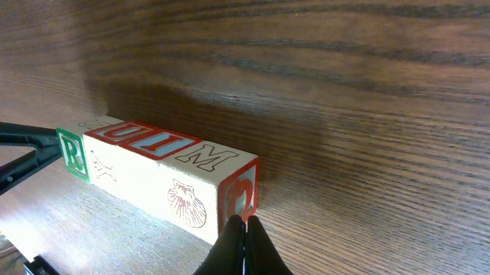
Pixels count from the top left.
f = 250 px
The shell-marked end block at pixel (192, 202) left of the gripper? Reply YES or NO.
YES
